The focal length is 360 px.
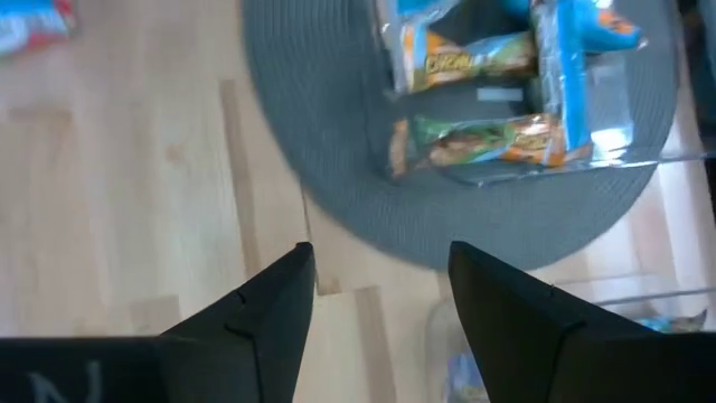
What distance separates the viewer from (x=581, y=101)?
0.869 feet

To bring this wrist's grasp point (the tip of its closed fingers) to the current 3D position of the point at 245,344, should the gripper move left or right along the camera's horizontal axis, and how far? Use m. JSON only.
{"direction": "left", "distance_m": 0.027}

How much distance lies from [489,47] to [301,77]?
0.435 feet

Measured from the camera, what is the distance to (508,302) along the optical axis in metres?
0.074

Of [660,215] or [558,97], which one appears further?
[660,215]

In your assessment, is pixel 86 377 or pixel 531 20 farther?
pixel 531 20

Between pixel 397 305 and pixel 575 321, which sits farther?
pixel 397 305

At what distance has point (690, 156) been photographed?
1.060 feet

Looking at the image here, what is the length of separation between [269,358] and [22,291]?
0.238m

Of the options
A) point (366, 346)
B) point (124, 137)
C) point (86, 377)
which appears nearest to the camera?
point (86, 377)

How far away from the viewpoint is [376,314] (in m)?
0.259

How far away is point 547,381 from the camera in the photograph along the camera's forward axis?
0.063 meters

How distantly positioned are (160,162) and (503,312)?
228 millimetres

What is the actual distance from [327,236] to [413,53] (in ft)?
0.444

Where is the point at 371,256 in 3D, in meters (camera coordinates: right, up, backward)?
(0.011, -0.040, -0.260)

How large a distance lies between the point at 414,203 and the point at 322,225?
69 millimetres

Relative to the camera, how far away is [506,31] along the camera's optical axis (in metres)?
0.283

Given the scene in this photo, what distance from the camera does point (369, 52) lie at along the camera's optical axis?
26.5 cm

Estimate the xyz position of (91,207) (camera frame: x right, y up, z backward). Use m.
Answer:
(-0.165, -0.004, -0.224)

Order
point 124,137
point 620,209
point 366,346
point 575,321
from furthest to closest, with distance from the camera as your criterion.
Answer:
1. point 620,209
2. point 366,346
3. point 124,137
4. point 575,321

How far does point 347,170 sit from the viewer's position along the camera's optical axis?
0.258 m

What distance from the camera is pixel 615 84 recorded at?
30.8cm

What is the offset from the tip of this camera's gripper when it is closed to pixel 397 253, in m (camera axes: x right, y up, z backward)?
(0.019, -0.019, -0.154)

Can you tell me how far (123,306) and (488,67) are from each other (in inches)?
11.28

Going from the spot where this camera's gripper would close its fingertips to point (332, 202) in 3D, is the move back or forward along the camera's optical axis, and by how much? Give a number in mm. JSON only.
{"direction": "forward", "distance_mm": 146}

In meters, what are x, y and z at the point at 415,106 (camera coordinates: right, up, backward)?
(0.044, 0.070, -0.269)

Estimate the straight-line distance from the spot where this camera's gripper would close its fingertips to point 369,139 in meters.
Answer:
0.165
